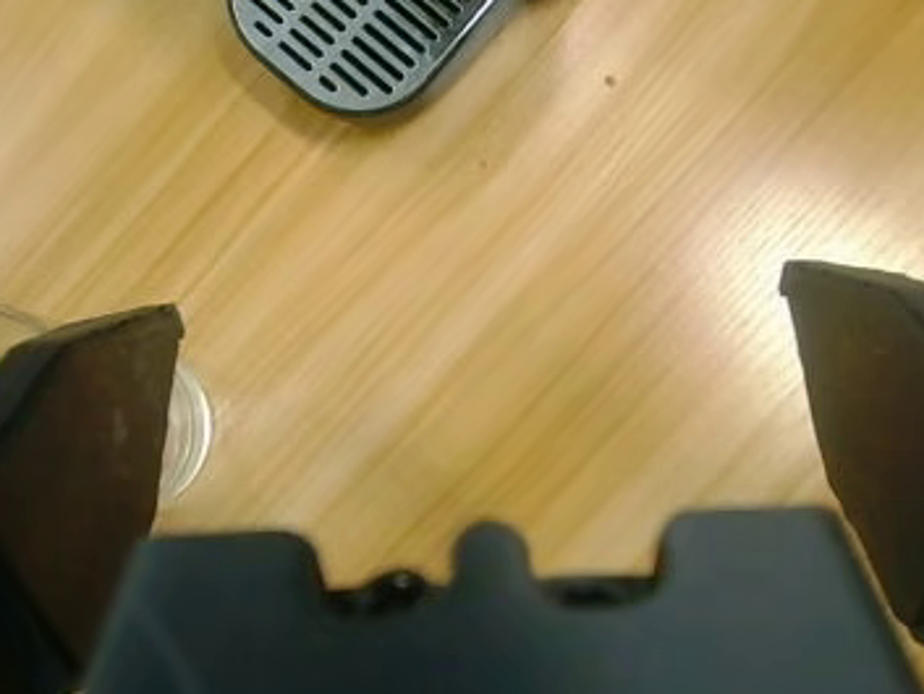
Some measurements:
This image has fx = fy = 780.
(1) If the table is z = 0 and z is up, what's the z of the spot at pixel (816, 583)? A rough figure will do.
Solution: Its height is 0.23 meters.
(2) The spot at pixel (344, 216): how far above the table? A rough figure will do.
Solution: Its height is 0.00 meters.
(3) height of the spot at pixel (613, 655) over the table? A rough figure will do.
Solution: It's 0.23 meters up.
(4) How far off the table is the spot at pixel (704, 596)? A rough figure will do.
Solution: Its height is 0.23 meters.
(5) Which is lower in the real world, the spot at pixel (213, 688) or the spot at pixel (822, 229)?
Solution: It's the spot at pixel (822, 229).
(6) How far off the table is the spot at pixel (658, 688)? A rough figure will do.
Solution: Its height is 0.24 meters.
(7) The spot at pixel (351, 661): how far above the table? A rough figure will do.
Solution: Its height is 0.23 meters.
